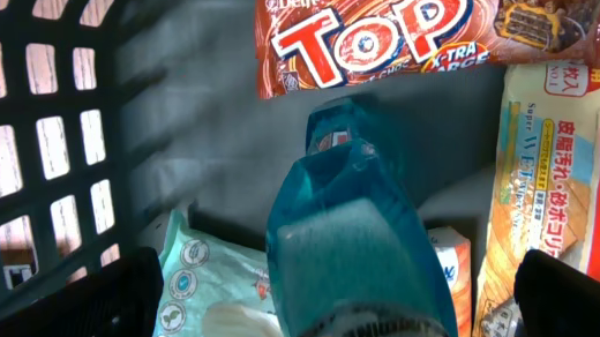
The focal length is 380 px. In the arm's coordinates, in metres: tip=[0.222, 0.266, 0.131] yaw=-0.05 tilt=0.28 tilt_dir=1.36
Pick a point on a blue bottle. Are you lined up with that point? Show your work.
Blue bottle: pixel (351, 218)
Going straight down, the gripper lands at: (325, 162)
Offset right in the picture ≈ 0.003 m
Offset up in the picture ≈ 0.022 m, after correcting for the viewing angle (in raw pixels, the point is below the landing spot)
Picture right, in the arm's axes = (cos(yaw), sin(yaw)) = (cos(-0.05), sin(-0.05)) = (0.999, -0.050)
Picture up, in the arm's axes = (-sin(yaw), cos(yaw)) = (0.050, 0.999)
Move = offset right × picture right + offset up × picture up = 0.003 × (0.999, -0.050) + 0.022 × (0.050, 0.999) = (0.004, 0.022) m
New position = tip + move = (0.222, 0.266) + (0.004, 0.022) = (0.226, 0.288) m
Length of the move = √(0.004² + 0.022²) = 0.022 m
Lined up (within 0.02 m)? 0.022 ≥ 0.02, so no
